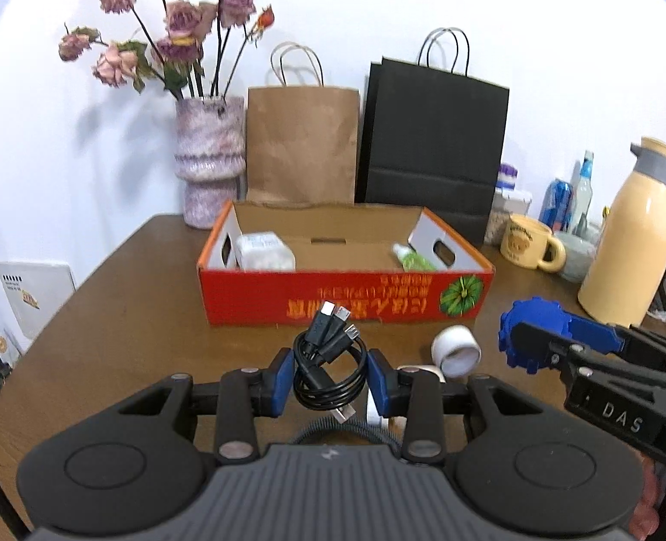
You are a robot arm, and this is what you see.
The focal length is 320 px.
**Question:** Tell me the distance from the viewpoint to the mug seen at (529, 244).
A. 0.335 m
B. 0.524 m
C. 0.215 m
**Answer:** B.

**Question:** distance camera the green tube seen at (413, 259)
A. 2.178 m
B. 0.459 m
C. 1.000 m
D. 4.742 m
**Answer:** B.

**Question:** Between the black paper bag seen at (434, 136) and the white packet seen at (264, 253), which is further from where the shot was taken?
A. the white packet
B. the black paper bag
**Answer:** B.

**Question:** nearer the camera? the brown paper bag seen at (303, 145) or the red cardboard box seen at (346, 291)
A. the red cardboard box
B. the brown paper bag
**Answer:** A.

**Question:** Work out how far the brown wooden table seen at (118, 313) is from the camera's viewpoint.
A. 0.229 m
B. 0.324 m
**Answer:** B.

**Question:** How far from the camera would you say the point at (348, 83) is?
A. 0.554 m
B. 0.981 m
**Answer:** A.

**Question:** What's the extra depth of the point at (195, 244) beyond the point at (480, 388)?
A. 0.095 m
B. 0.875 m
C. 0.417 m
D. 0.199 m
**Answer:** C.

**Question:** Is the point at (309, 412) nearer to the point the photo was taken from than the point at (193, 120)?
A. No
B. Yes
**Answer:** B.

